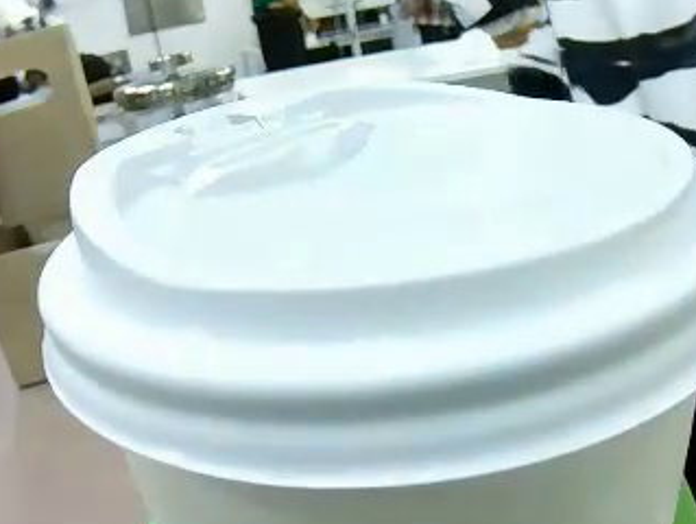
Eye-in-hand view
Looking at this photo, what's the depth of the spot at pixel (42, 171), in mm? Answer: 549 mm
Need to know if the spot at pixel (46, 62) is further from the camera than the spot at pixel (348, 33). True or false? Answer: false
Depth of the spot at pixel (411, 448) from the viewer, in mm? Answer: 71 mm
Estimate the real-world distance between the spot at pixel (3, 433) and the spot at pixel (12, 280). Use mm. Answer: 98 mm
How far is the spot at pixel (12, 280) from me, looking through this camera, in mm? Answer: 481 mm
